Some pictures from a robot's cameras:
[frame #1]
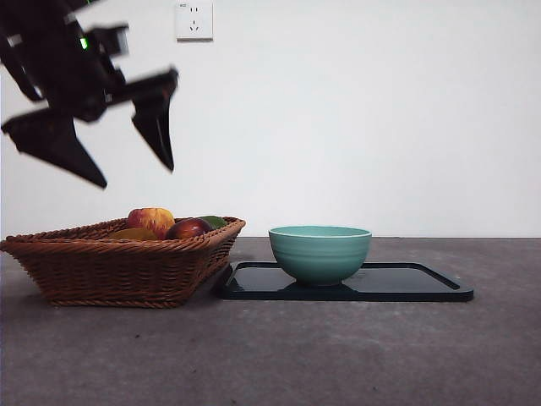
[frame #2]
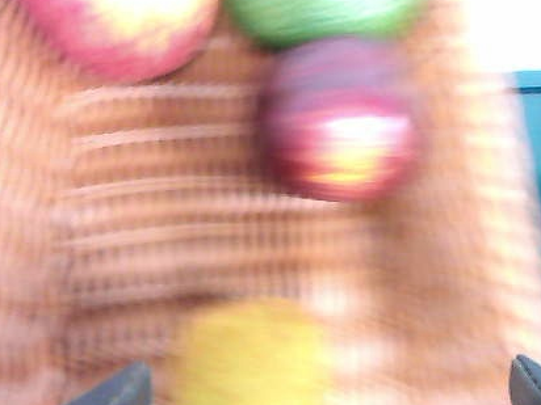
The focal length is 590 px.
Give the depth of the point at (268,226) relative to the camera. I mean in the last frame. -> Roughly 24.3 centimetres
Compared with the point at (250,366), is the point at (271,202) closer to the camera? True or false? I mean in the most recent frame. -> False
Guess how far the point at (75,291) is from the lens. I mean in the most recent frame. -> Roughly 22.6 centimetres
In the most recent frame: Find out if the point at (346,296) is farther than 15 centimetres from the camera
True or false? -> True
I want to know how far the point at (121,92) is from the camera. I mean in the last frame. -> Roughly 25.2 centimetres
